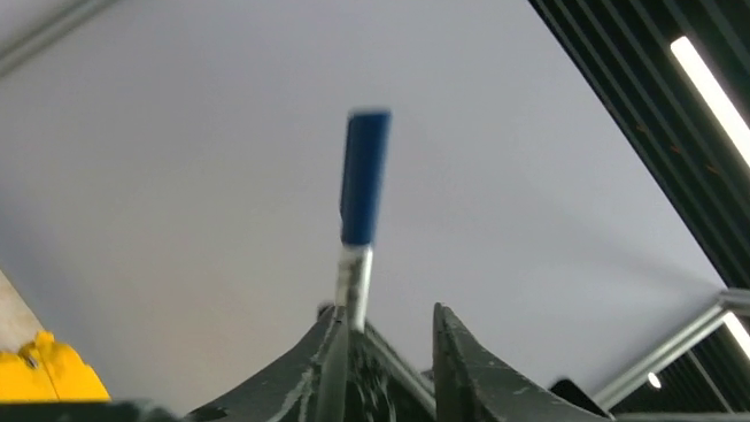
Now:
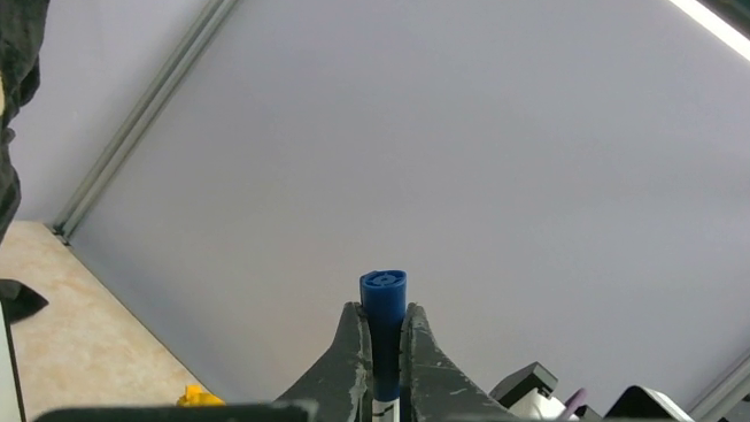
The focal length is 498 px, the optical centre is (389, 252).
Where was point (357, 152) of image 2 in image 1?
[284, 134]
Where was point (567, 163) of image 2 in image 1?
[475, 198]
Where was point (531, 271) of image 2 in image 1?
[422, 288]
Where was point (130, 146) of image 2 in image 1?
[26, 55]
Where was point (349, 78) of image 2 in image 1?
[293, 61]
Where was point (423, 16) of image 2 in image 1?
[378, 26]
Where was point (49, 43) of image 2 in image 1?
out of view
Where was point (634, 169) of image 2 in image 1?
[529, 218]
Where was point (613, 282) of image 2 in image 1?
[491, 313]
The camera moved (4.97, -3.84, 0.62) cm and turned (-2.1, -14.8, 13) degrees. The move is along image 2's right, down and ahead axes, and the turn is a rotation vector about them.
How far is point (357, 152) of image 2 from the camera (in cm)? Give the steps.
Same point in image 1: (284, 134)
Lens distortion: small
Corrected for the turn = (284, 134) rotated by (2.1, 14.8, -13) degrees = (387, 130)
Shift in x = 387 − 357 = 30 px
Pixels from centre = 387 − 389 = -2 px
Depth = (focal length × move right − pixels from centre × move ahead) ÷ shift = (498 × 4.97 − (-2) × 0.62) ÷ 30 = (2475.06 − (-1.24)) ÷ 30 = 2476.3 ÷ 30 = 82.5 cm
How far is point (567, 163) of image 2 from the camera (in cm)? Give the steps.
Same point in image 1: (475, 198)
Lens distortion: small
Corrected for the turn = (475, 198) rotated by (2.1, 14.8, -13) degrees = (598, 139)
Shift in x = 598 − 567 = 31 px
Pixels from centre = 598 − 389 = 209 px
Depth = (focal length × move right − pixels from centre × move ahead) ÷ shift = (498 × 4.97 − 209 × 0.62) ÷ 31 = (2475.06 − 129.58) ÷ 31 = 2345.48 ÷ 31 = 75.7 cm
